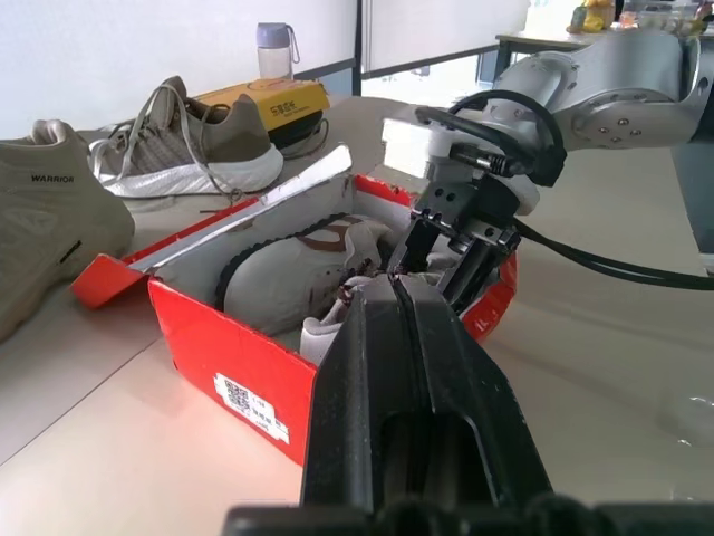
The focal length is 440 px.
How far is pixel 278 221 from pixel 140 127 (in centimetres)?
29.3

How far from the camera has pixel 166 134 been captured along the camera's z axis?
0.496m

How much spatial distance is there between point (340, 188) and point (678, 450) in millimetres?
282

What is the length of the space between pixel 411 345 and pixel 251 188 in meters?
0.483

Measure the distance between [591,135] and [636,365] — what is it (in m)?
0.157

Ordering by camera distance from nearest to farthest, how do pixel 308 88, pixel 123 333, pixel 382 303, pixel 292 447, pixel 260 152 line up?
pixel 382 303, pixel 292 447, pixel 123 333, pixel 260 152, pixel 308 88

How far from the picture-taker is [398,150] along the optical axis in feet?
0.820

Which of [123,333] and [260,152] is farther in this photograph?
[260,152]

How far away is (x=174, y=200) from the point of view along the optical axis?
0.514 metres

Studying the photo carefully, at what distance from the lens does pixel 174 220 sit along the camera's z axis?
0.472 metres

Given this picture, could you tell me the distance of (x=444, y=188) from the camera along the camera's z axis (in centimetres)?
25.6

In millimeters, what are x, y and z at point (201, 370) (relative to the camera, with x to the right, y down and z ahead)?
(-92, 60, 261)

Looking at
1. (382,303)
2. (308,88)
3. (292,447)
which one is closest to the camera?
(382,303)

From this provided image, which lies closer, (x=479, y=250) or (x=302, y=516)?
(x=302, y=516)

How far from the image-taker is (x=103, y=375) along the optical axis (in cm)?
29.3

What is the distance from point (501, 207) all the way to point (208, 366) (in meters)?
0.192

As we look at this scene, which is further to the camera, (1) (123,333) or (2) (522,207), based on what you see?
(1) (123,333)

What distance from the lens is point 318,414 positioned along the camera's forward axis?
0.065 m

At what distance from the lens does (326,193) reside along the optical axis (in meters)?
0.348

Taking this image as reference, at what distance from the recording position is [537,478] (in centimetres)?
6.1

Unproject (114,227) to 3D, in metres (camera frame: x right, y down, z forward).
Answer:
(-0.222, -0.039, 0.402)

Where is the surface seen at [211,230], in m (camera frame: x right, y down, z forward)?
(-0.095, -0.025, 0.289)

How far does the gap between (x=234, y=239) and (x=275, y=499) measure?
15.7cm
